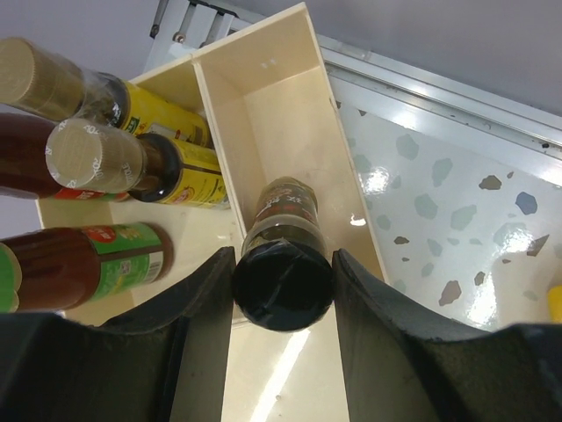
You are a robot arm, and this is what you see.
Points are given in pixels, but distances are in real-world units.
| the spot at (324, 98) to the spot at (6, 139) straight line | 20.4 cm |
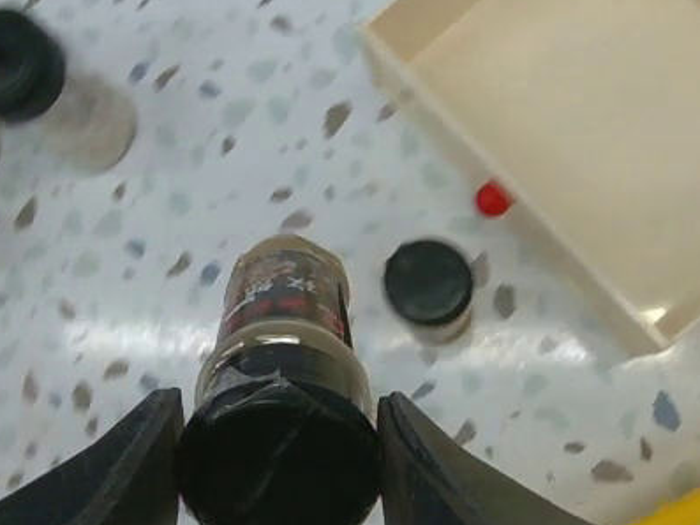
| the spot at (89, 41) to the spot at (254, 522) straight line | 45.8 cm |
